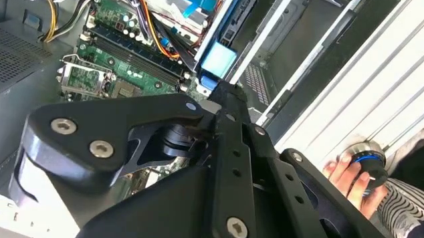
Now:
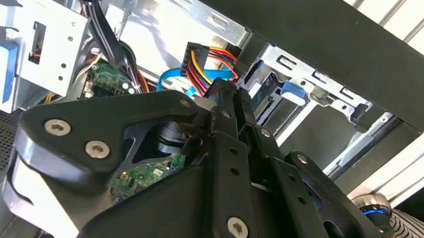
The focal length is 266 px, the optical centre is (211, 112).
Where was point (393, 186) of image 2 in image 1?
[388, 132]
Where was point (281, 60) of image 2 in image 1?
out of view
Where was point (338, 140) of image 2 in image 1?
[324, 29]
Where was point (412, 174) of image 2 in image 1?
[405, 119]
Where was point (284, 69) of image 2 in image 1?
out of view
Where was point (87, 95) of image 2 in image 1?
[89, 25]
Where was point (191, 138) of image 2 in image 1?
moved
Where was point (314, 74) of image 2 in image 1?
out of view
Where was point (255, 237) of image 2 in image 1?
on the gripper
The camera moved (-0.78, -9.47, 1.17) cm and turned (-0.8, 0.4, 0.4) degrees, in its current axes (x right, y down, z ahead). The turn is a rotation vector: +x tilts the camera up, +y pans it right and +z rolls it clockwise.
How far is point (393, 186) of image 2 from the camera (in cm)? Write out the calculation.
Same point in image 1: (388, 132)
Lens distortion: small
Without the rotation = (388, 132) rotated by (0.8, -0.4, -0.4) degrees = (385, 127)
Disparity in y = 127 - 186 = -59 px
Pixels from centre = 127 - 112 = 15 px
Depth = (focal length * move down - pixels from centre * move ahead) / disparity = (266 * (-9.47) - 15 * 1.17) / (-59) = (-2519.02 - 17.55) / (-59) = -2536.57 / (-59) = 43.0 cm
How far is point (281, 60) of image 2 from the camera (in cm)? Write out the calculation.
Same point in image 1: out of view, so can't triangulate
Depth ≈ 15.6 cm
